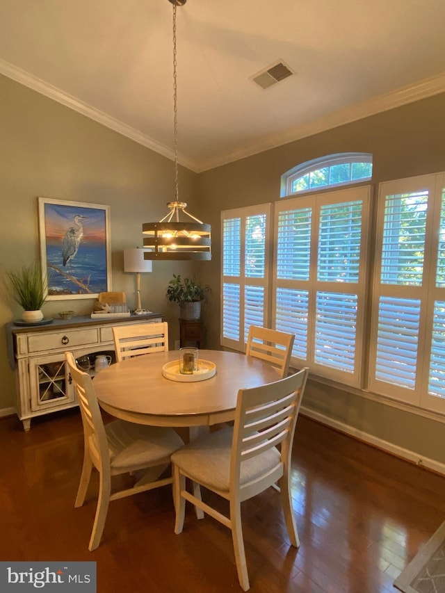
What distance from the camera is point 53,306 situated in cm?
340

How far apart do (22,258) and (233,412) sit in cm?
269

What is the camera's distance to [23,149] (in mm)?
3117

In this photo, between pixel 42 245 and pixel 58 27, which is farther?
pixel 42 245

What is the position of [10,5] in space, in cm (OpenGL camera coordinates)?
(-146, 201, -226)

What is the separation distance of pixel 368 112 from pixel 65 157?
9.42ft

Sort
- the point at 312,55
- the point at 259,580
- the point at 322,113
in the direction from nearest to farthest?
the point at 259,580 → the point at 312,55 → the point at 322,113

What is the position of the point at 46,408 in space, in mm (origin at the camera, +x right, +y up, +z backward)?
(-1619, -1028, -3006)

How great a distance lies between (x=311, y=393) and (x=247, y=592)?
74.3 inches

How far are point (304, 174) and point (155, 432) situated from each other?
8.80 feet

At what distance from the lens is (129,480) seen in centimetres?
229

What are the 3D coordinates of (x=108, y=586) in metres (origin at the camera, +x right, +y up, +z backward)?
(-0.53, -1.35, -1.53)

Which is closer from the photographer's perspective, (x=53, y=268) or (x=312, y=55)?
(x=312, y=55)

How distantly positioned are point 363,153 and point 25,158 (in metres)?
3.07

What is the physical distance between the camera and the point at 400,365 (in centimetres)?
247

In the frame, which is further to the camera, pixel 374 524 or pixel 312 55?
pixel 312 55

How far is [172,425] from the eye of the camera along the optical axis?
62.5 inches

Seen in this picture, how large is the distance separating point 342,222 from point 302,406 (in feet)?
5.97

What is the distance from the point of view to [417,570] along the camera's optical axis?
161 centimetres

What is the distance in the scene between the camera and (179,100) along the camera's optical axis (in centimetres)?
303

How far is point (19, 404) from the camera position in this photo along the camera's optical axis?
9.65 ft

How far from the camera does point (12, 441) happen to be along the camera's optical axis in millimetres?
2764

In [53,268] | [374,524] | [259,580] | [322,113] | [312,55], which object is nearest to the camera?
[259,580]
